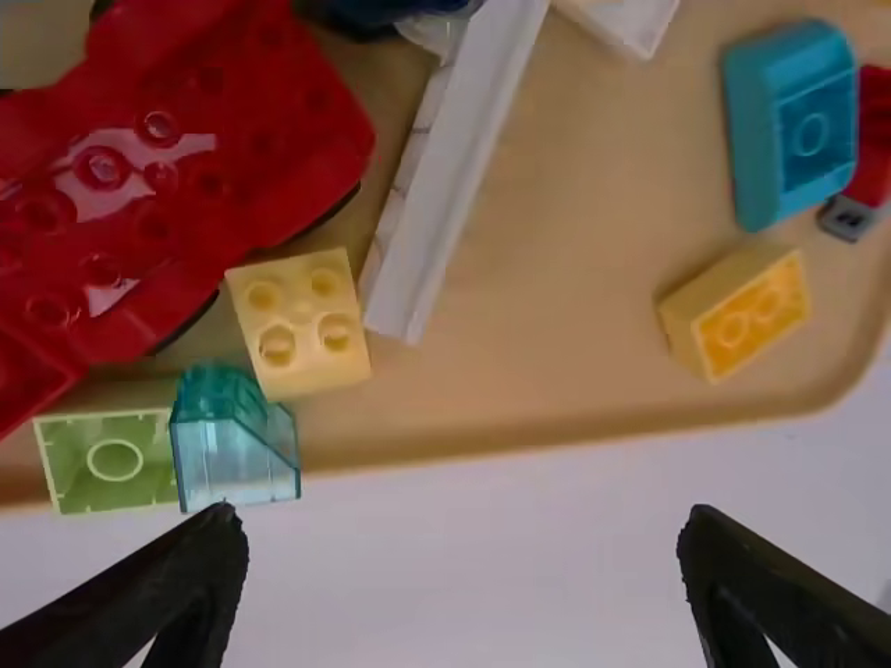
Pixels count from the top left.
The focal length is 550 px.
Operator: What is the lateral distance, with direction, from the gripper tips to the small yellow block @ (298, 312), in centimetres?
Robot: Left 4.4cm
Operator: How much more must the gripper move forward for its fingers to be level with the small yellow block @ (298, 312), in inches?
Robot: 2.7in
